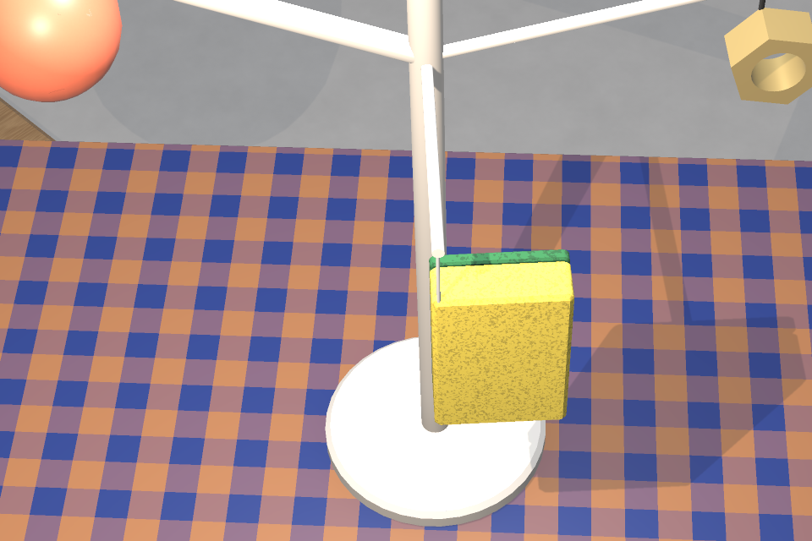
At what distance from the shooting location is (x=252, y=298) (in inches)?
46.02

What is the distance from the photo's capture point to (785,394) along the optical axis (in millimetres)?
1115

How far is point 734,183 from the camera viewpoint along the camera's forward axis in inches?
47.89

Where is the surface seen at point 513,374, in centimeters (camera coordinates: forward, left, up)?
(86.0, -4.9, -4.7)

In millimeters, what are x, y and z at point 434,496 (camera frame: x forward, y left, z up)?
(1061, -16, -126)

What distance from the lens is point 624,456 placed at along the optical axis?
1.091m

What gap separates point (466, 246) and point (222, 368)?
0.172 meters

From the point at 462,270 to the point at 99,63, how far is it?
0.596ft

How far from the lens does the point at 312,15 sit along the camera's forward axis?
839 millimetres

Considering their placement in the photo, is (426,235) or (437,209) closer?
(437,209)

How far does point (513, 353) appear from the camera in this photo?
33.36 inches

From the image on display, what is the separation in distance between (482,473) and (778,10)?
0.342 metres

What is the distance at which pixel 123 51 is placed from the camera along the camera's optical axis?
2.628 metres

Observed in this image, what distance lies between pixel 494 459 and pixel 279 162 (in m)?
0.273

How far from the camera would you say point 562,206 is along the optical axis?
1.208 metres

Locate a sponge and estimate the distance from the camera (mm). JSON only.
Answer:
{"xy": [501, 336], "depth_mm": 837}

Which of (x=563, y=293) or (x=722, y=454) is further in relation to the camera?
(x=722, y=454)
